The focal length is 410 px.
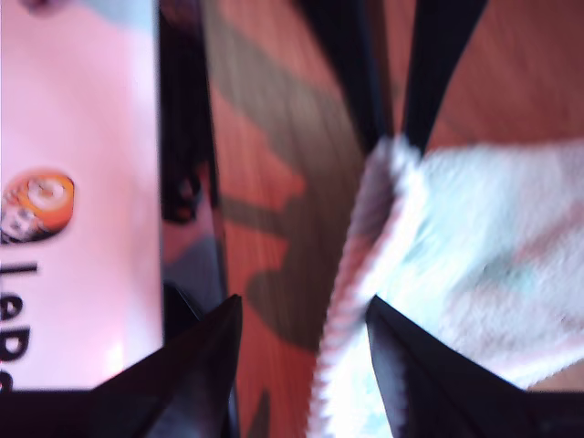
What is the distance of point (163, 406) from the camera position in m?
0.074

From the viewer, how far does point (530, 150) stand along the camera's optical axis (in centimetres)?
31.5

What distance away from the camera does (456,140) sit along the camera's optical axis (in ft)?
1.011

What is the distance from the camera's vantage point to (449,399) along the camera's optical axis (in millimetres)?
76

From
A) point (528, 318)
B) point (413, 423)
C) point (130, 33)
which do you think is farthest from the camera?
point (130, 33)

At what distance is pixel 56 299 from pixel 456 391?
192 mm

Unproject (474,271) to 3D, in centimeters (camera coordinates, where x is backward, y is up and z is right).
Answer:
(-24.7, -3.0, 10.5)

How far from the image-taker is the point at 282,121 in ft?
0.950

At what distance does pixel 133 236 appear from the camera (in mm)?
226

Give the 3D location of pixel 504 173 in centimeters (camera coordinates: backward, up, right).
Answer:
(-29.3, 3.4, 14.6)

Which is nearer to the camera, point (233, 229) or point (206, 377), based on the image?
point (206, 377)

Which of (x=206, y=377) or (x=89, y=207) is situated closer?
(x=206, y=377)

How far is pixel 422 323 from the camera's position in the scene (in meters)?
0.226

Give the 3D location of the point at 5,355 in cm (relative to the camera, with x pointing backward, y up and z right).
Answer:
(-18.6, -6.0, -13.2)

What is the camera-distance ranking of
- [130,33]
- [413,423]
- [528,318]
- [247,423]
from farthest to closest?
[130,33] > [528,318] > [247,423] > [413,423]

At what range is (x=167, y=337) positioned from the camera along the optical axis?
206 millimetres

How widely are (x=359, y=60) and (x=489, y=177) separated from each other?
20.9cm

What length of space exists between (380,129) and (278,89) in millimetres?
198

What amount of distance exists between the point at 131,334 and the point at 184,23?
24.3 centimetres

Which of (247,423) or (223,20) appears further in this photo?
(223,20)

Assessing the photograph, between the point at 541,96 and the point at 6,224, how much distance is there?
1.310ft

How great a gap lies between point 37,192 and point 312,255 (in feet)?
0.510

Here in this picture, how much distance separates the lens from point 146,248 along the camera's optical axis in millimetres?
224
